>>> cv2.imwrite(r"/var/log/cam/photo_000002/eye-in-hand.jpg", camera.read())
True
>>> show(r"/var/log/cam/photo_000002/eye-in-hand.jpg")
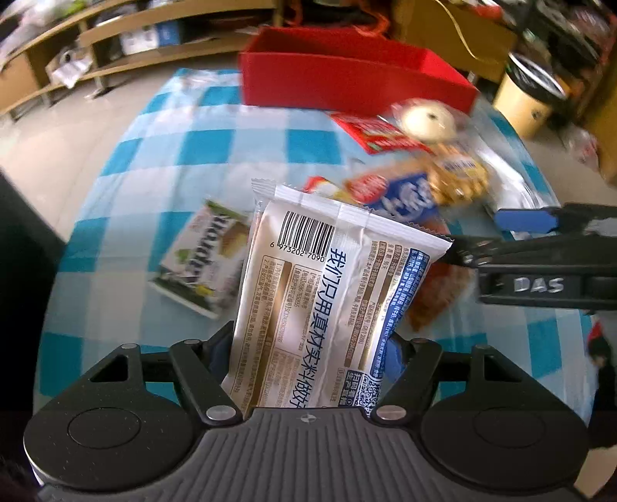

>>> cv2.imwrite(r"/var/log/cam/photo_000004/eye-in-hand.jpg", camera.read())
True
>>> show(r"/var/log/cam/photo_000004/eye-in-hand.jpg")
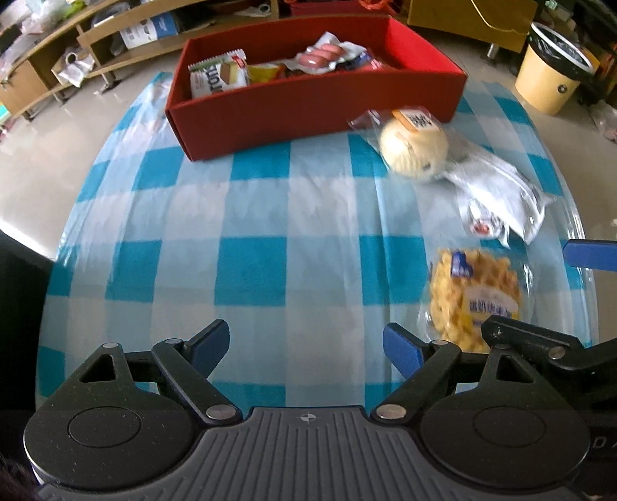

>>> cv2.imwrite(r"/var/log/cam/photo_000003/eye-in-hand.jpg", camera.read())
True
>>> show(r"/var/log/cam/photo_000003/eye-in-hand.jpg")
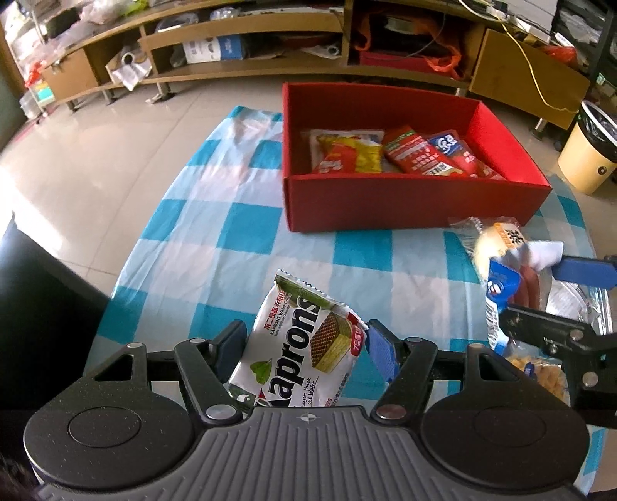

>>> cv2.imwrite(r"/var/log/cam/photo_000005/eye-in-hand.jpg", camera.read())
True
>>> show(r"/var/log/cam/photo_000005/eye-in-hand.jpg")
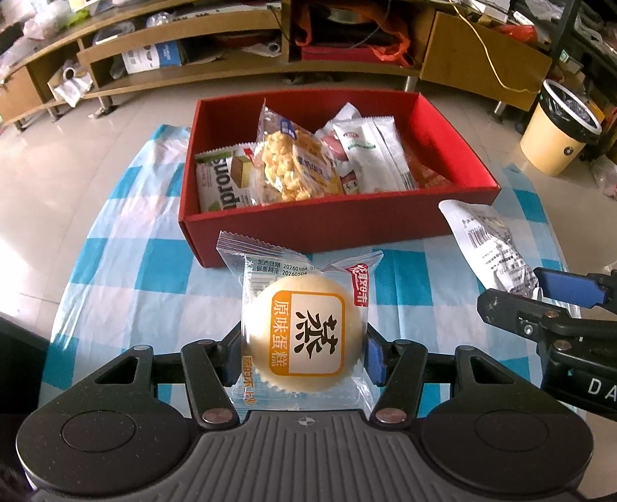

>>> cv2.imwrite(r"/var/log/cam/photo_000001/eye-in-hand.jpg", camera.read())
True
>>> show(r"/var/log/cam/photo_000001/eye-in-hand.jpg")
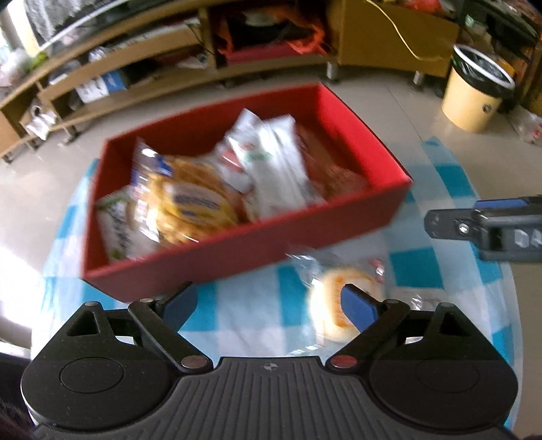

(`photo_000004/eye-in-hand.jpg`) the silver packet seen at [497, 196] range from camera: 18.8 cm.
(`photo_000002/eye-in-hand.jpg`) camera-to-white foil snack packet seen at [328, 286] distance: 12.2 cm.
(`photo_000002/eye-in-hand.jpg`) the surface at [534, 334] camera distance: 19.9 cm.
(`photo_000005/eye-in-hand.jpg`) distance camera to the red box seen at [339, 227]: 23.2 cm.
